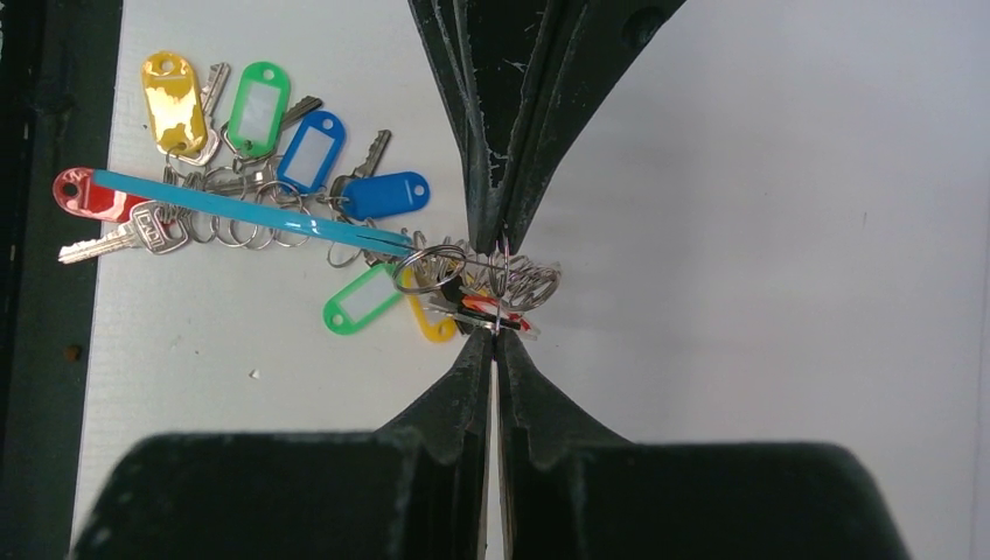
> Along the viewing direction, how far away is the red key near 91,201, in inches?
9
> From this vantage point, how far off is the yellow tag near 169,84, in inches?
9
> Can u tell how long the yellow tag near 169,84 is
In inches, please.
2
